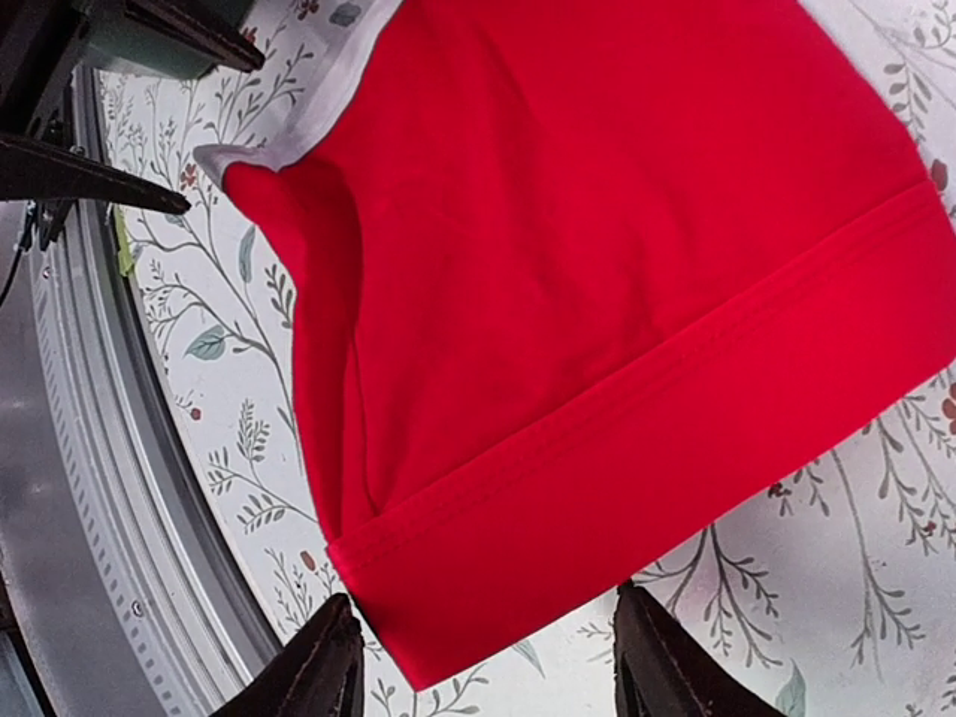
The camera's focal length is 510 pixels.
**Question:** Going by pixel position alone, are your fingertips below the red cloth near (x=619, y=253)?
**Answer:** yes

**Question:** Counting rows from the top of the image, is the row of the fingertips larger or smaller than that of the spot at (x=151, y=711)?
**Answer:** smaller

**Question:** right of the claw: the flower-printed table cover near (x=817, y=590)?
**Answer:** yes

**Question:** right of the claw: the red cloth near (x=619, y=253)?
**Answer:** yes

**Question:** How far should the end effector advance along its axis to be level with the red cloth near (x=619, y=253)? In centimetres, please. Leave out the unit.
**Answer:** 5.8

